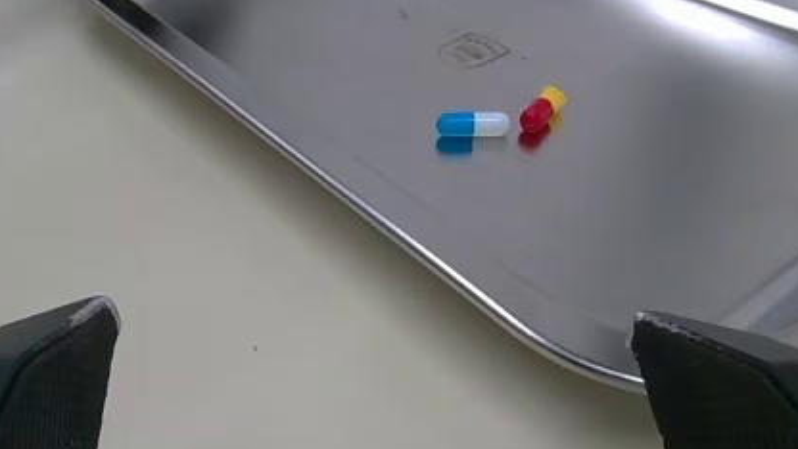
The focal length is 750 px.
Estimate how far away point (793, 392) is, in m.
0.070
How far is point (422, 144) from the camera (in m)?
0.228
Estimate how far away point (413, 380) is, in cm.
16.4
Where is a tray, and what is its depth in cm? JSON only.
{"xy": [772, 29], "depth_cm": 25.7}
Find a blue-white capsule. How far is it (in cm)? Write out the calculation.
Location: (453, 121)
Opposite edges: (436, 124), (509, 124)
Size in the image = 509 - 436 = 73 px
Physical size: about 2.1 cm
Distance = focal length * physical size / size in the image = 750 * 2.1 / 73 = 21.6 cm
